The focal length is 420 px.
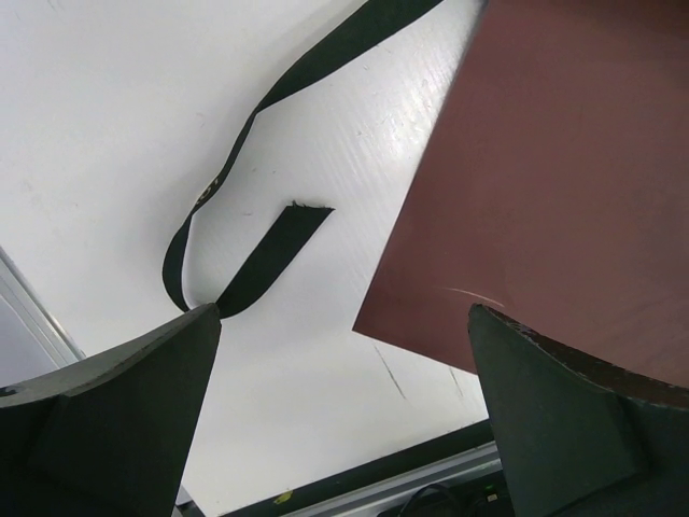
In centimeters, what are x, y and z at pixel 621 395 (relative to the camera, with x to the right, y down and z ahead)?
(4.7, 2.3, 6.8)

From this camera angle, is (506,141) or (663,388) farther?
(506,141)

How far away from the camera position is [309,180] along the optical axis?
27.4cm

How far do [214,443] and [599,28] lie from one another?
1.237ft

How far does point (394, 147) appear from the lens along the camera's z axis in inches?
10.41

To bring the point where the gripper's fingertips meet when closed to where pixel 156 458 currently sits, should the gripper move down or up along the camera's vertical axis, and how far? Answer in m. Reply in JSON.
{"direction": "down", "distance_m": 0.032}

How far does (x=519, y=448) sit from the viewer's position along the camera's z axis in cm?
10.6

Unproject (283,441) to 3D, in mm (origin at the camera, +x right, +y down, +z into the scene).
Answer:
(-36, 144, 337)

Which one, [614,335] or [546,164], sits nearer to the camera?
[546,164]

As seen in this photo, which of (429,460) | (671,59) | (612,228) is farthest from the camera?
(429,460)

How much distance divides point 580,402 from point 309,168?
0.720 ft

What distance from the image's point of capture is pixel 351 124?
10.34 inches

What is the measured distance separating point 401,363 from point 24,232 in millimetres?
275

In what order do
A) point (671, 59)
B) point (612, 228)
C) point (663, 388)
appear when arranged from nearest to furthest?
1. point (663, 388)
2. point (671, 59)
3. point (612, 228)

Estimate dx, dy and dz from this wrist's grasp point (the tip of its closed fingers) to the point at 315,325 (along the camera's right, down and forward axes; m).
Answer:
(-0.009, 0.031, 0.155)

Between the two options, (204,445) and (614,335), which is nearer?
(614,335)

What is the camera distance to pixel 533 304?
283 millimetres

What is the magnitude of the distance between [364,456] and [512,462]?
251mm

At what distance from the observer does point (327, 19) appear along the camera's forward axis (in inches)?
9.69

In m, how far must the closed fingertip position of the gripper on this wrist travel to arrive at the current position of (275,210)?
0.145

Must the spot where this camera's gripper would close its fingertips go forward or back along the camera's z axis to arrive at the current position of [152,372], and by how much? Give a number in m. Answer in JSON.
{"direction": "back", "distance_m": 0.047}

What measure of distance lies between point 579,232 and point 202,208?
0.242 metres

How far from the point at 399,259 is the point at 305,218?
0.067 meters

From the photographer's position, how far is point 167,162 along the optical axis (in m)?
0.277

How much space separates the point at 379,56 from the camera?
0.820 feet

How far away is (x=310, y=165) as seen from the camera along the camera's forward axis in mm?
272

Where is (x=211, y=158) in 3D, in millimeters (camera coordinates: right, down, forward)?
(-75, -62, 275)
